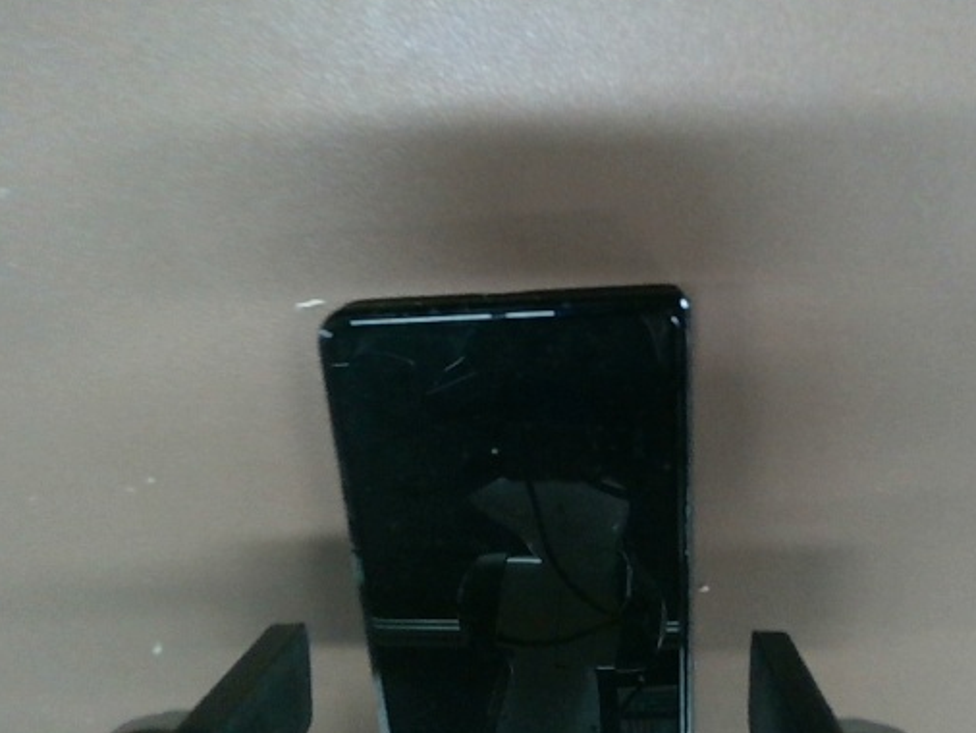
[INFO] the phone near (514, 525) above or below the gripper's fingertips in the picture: above
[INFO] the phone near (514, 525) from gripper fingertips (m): 0.035
